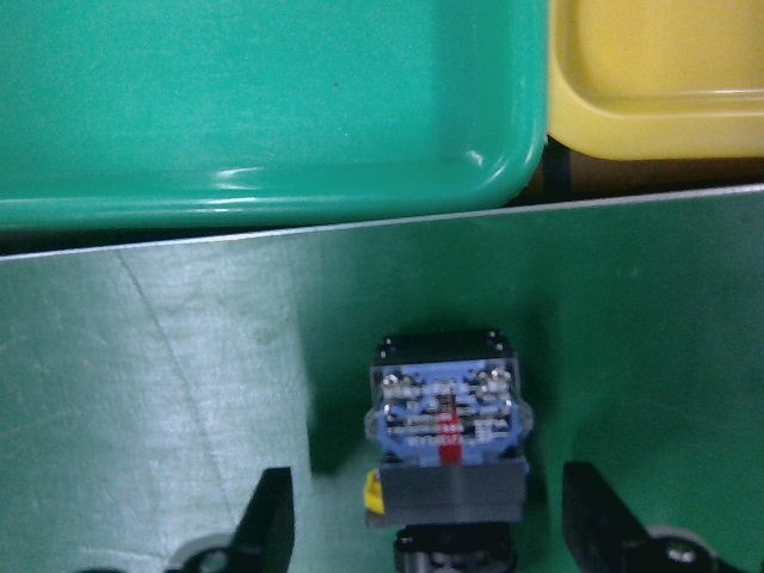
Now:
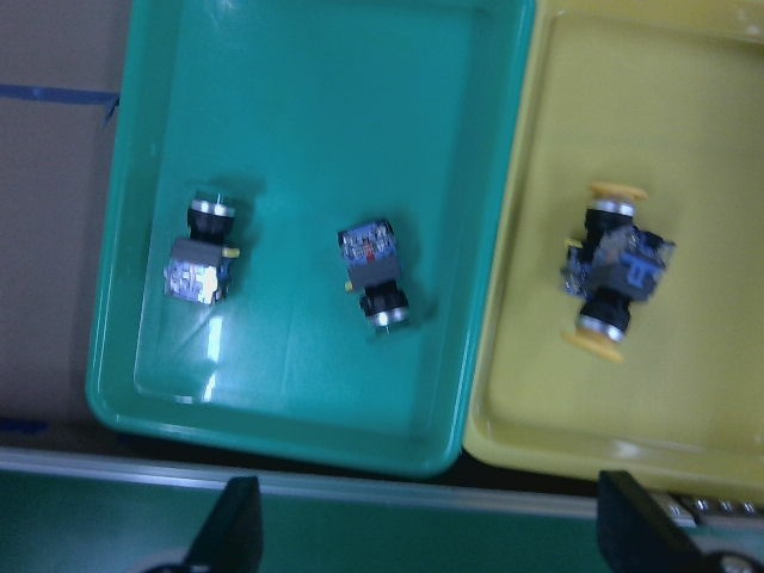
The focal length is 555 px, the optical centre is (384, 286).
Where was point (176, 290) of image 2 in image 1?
out of view
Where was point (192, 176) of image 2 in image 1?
out of view
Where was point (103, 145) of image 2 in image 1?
out of view
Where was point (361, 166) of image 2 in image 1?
out of view
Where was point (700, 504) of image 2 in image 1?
out of view
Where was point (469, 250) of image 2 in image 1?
out of view
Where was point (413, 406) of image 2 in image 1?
[437, 98]
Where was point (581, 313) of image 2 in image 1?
out of view
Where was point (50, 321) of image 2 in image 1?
out of view
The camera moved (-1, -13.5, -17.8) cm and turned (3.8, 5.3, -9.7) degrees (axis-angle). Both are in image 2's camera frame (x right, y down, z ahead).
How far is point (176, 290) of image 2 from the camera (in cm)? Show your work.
Match in image 1: out of view, so can't triangulate
Estimated depth ≈ 35.6 cm
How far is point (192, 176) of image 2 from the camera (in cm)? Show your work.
Match in image 1: out of view, so can't triangulate
Estimated depth ≈ 37.7 cm
